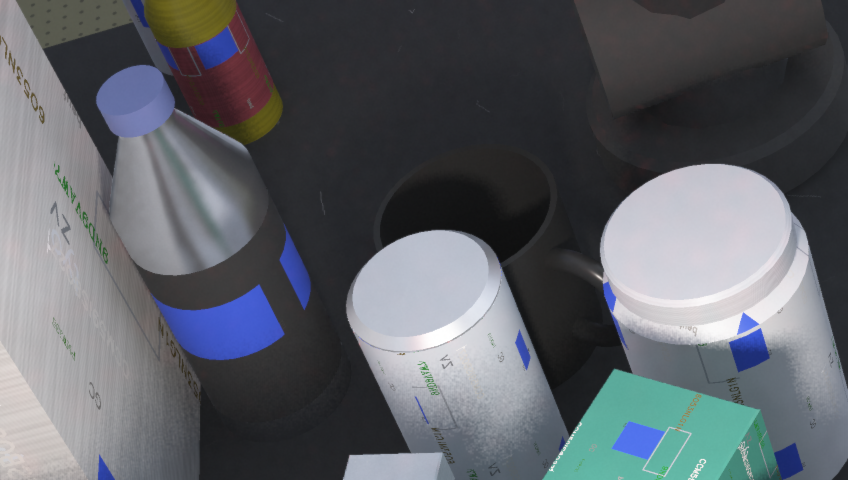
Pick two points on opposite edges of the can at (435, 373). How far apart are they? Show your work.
Actual size ≈ 6.5 cm
Edge pixels: (383, 394), (528, 336)
Size in pixels = √((528 - 383)² + (394 - 336)²) = 156 px
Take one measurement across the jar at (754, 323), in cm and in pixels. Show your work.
Actual size ≈ 8.0 cm
Edge pixels: (627, 358), (824, 305)
Size in pixels = √((824 - 627)² + (358 - 305)²) = 204 px
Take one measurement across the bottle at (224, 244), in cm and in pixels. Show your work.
Actual size ≈ 6.5 cm
Edge pixels: (146, 284), (280, 217)
Size in pixels = √((280 - 146)² + (284 - 217)²) = 150 px
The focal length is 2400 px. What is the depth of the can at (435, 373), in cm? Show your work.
Depth = focal length × actual size / size in pixels = 2400 × 6.5 / 156 = 100.0 cm
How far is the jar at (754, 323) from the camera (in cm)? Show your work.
Depth = focal length × actual size / size in pixels = 2400 × 8.0 / 204 = 94.1 cm
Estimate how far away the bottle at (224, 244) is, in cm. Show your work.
Depth = focal length × actual size / size in pixels = 2400 × 6.5 / 150 = 104.0 cm
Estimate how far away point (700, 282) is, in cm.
91.3
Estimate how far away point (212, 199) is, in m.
1.015
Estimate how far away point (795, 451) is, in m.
0.970
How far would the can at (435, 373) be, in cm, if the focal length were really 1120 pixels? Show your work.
Depth = focal length × actual size / size in pixels = 1120 × 6.5 / 156 = 46.7 cm
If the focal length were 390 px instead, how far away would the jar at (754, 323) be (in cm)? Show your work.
Depth = focal length × actual size / size in pixels = 390 × 8.0 / 204 = 15.3 cm
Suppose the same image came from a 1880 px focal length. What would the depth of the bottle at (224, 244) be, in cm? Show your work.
Depth = focal length × actual size / size in pixels = 1880 × 6.5 / 150 = 81.5 cm
